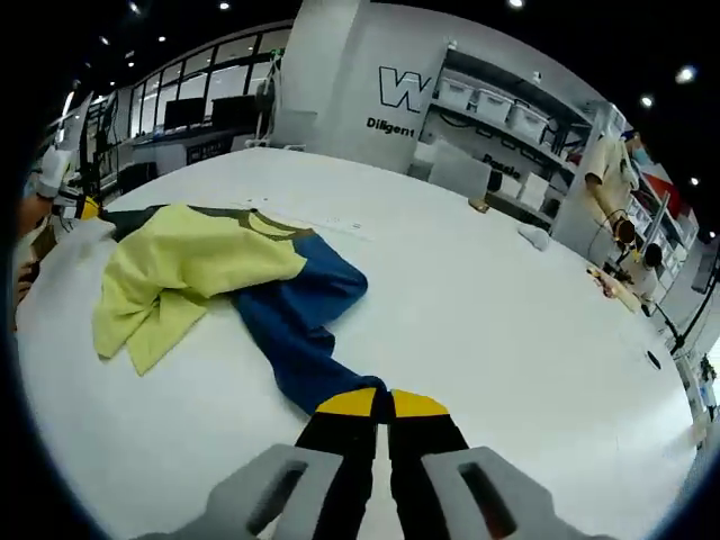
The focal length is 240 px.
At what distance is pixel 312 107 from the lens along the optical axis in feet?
5.991

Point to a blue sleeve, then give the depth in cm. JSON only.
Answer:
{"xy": [297, 321], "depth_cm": 20.3}

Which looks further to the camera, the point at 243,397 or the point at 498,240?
the point at 498,240

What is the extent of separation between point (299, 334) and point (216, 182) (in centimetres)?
52.4

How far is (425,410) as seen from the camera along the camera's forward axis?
0.086 meters

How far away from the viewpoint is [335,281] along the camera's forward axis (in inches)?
10.31

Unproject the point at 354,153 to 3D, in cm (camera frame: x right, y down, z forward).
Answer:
(-19.8, -139.9, 231.0)

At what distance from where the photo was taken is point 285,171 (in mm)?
610

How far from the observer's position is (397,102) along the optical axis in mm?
1919

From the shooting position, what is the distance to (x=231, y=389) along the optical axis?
0.150 m

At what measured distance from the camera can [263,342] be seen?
0.617ft

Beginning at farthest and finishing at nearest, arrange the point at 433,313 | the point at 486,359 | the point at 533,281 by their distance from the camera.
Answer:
1. the point at 533,281
2. the point at 433,313
3. the point at 486,359

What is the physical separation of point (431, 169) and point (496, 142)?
3.424 ft

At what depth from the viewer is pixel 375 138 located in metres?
2.188

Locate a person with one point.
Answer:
(613,174)

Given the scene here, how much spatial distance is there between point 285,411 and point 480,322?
0.250 metres

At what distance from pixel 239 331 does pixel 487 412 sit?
0.813ft

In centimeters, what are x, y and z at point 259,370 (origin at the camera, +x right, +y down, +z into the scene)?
(-9.5, 7.3, 17.2)

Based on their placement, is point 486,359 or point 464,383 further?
point 486,359
